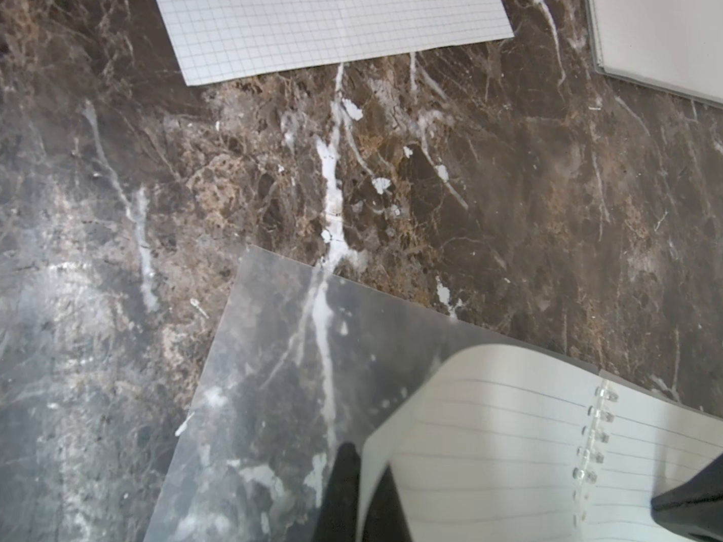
Which of the two, pixel (125, 331) or pixel (508, 211), is further from the camera?
Answer: Pixel (508, 211), it's more distant.
How far does pixel (125, 331) sit from pixel (156, 10)? [cm]
Answer: Around 12.9 cm.
Find the distance between pixel (191, 467) and the camera. [cm]
Answer: Pixel (191, 467) sits about 13.1 cm away.
Tell me if pixel (73, 44) is beyond 6.1 cm from the camera.
Answer: yes
